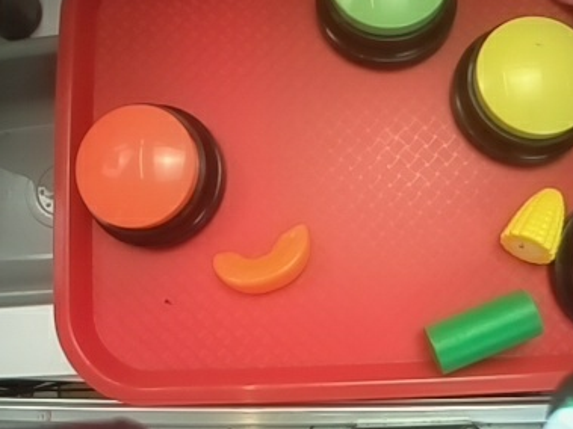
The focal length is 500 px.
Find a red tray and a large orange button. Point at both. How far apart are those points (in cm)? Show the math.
Red tray: at (191, 17), depth ~ 30.7 cm
Large orange button: at (136, 168), depth ~ 26.9 cm
Gap across the image ~ 10.6 cm
Depth gap = 30.7 - 26.9 = 3.8 cm
Straight-line distance = sqrt(gap across the image**2 + depth gap**2) = sqrt(10.6**2 + 3.8**2) = 11.3 cm
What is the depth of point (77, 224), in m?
0.29
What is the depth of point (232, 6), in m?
0.31
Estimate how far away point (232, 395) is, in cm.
28.7
